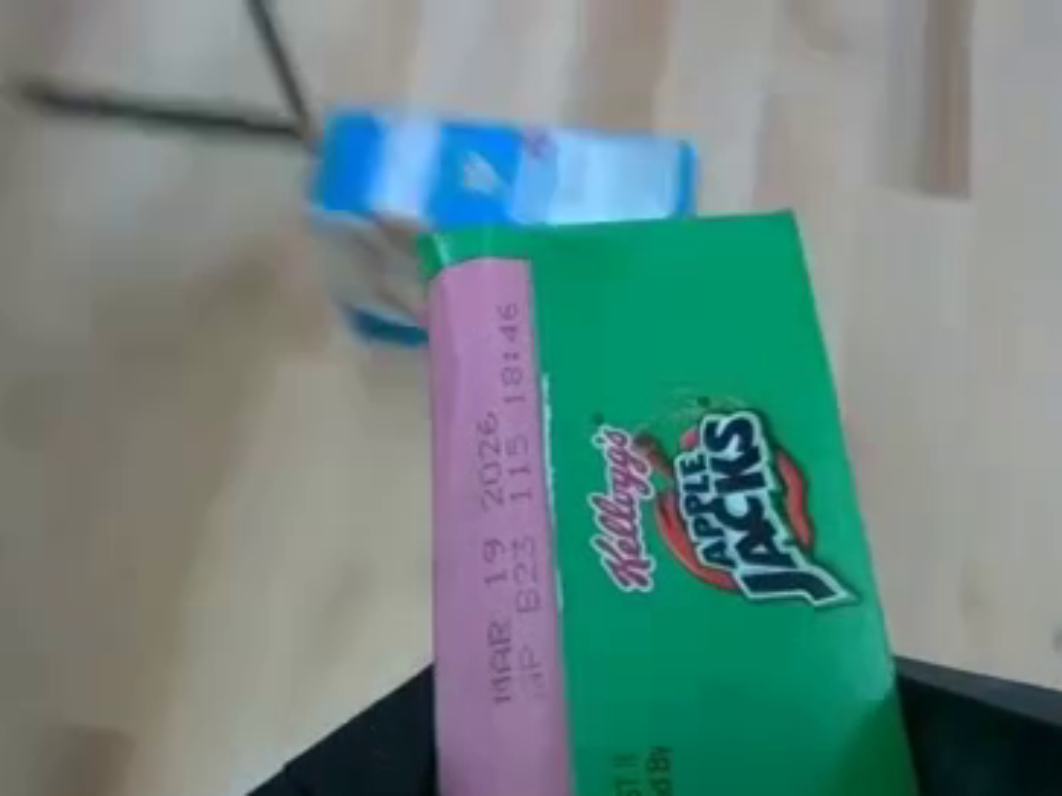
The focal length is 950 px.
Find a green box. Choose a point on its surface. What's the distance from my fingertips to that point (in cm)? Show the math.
Where the fingertips would meet: at (654, 698), depth ~ 11.0 cm
Green box: at (663, 584), depth ~ 8.8 cm
Ahead = object depth - fingertip depth = 8.8 - 11.0 = -2.2 cm
Right of the fingertips ~ -0.1 cm
Down from the fingertips ~ -1.4 cm
Straight-line distance = sqrt(ahead**2 + right**2 + down**2) = sqrt((-2.2)**2 + (-0.1)**2 + (-1.4)**2) = 2.6 cm
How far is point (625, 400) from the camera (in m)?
0.096
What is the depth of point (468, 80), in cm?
40.8
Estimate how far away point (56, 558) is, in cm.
33.4
